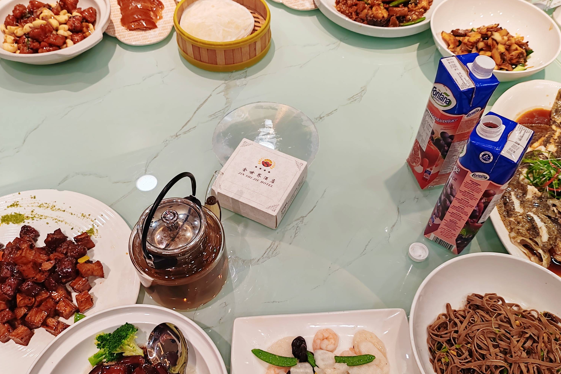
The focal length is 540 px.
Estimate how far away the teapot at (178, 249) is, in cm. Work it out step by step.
Opposite edges: (181, 172), (181, 309)
Physical span ≈ 20.0 cm
Span in the image = 309 - 172 = 137 px
Distance = focal length * physical span / span in the image = 540 * 20.0 / 137 = 78.8 cm
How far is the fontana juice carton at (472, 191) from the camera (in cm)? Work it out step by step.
Opposite edges: (511, 119), (444, 247)
Physical span ≈ 21.7 cm
Span in the image = sqrt((511 - 444)^2 + (247 - 119)^2) = 144 px
Distance = focal length * physical span / span in the image = 540 * 21.7 / 144 = 81.4 cm
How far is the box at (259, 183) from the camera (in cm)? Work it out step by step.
Opposite edges: (222, 166), (294, 197)
Physical span ≈ 13.7 cm
Span in the image = sqrt((294 - 222)^2 + (197 - 166)^2) = 78 px
Distance = focal length * physical span / span in the image = 540 * 13.7 / 78 = 94.8 cm
